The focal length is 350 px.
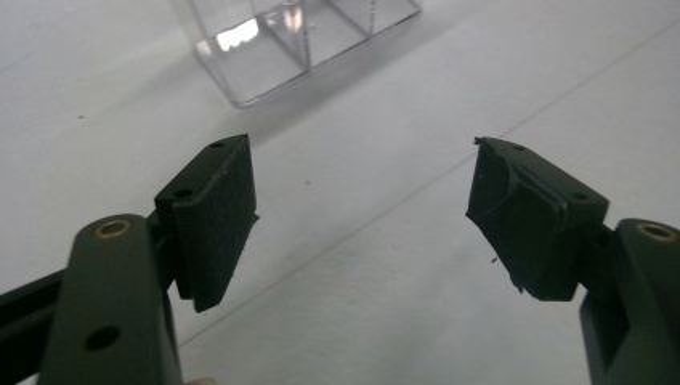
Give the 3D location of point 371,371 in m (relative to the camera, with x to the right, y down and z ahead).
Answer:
(0.011, 0.062, 0.120)

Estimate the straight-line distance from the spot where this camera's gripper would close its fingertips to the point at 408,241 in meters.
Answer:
0.048

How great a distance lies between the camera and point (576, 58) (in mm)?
186

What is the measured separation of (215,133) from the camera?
0.546ft

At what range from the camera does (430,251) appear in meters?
0.140

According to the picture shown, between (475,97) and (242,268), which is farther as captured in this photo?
(475,97)

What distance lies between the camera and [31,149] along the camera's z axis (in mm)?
163

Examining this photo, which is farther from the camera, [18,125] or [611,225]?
[18,125]

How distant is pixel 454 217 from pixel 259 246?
8.2cm

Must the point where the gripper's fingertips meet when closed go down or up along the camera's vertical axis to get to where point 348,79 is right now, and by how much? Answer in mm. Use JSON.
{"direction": "up", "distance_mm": 55}

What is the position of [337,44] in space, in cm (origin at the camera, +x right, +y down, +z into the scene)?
(-0.1, -8.3, 19.3)

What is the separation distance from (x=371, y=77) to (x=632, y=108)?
12.9 cm

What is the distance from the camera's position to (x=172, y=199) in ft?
0.247

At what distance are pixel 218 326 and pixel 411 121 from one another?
0.122 meters

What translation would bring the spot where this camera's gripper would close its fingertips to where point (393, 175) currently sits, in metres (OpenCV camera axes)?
(0.019, -0.003, 0.048)

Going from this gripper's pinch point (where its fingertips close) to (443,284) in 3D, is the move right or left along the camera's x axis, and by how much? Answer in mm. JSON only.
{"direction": "right", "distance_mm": 35}

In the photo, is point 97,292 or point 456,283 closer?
point 97,292

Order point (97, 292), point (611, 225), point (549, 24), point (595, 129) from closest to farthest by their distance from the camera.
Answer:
point (97, 292)
point (611, 225)
point (595, 129)
point (549, 24)

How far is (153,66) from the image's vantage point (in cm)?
18.8

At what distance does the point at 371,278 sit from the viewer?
0.135m

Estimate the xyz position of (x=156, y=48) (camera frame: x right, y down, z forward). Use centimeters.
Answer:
(-10.3, -8.1, 19.3)

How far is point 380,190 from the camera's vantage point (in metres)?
0.152

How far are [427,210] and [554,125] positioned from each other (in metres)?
0.079

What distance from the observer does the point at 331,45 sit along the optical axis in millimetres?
192

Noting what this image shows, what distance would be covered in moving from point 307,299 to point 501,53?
0.163m

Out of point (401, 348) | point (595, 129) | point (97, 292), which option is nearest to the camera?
point (97, 292)

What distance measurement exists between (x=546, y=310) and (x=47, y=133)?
0.766 ft
